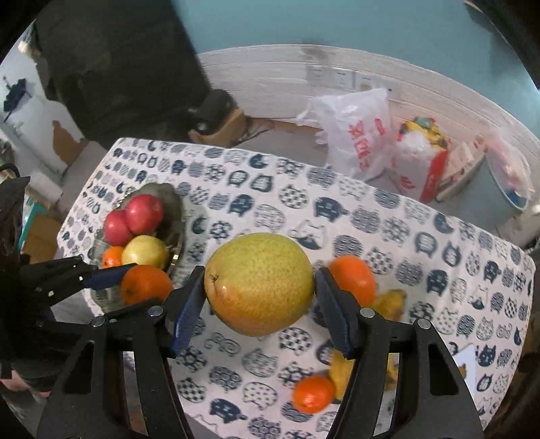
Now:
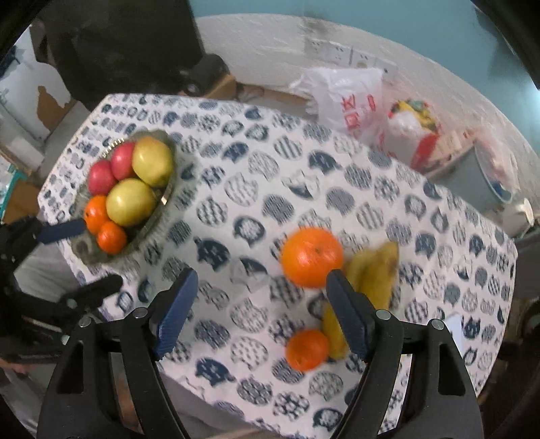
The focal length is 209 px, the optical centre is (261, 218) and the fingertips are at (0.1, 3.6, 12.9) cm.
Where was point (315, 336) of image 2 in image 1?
[322, 379]
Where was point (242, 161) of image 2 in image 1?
[248, 214]
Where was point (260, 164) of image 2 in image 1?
[265, 217]
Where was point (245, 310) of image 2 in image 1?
[256, 358]
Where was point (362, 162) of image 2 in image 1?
[370, 204]
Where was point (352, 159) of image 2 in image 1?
[359, 202]
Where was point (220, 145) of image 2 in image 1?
[227, 196]
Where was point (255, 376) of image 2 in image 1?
[265, 416]
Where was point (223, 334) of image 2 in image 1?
[235, 379]
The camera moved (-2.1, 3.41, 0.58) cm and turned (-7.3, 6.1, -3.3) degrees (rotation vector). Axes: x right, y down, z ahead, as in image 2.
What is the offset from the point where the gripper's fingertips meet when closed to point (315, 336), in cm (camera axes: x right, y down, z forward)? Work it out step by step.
Match in image 1: (322, 379)
Lens distortion: too large to triangulate
Estimated depth ≈ 18.0 cm
Right of the camera ≈ 5.4 cm
Down from the camera ≈ 11.8 cm
From the fingertips = (right, down, depth) − fingertips = (5.4, 11.8, 18.0) − (0.1, 3.6, 12.9) = (5.3, 8.2, 5.1) cm
If I closed now, would that point be between the fingertips? no
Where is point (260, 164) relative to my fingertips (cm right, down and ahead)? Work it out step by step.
Match in image 1: (265, 217)
Lens distortion: small
With the camera's turn undone = (265, 217) rotated by (7.3, -6.1, 3.3) degrees = (243, 190)
Shift in y = 190 − 164 = 26 px
Pixels from centre = 190 − 218 = -28 px
Depth = (focal length × move down − pixels from centre × move ahead) / shift = (209 × 3.41 − (-28) × 0.58) / 26 = (712.69 − (-16.24)) / 26 = 728.93 / 26 = 28.0 cm
Right of the camera ≈ -0.1 cm
Down from the camera ≈ -7.4 cm
From the fingertips = (right, down, depth) − fingertips = (-0.1, -7.4, 28.0) − (0.1, 3.6, 12.9) = (-0.2, -11.0, 15.1) cm
If I closed now, would that point be between the fingertips? no
